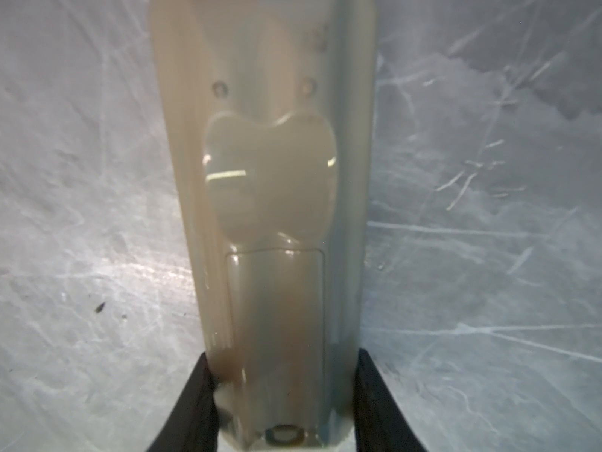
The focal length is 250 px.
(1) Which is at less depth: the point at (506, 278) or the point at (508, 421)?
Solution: point at (506, 278)
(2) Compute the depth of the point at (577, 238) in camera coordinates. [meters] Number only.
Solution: 0.090
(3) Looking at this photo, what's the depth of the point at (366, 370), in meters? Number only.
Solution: 0.083
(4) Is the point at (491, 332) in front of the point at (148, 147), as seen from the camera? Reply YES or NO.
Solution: NO
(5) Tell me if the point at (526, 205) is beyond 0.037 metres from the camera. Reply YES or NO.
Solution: YES
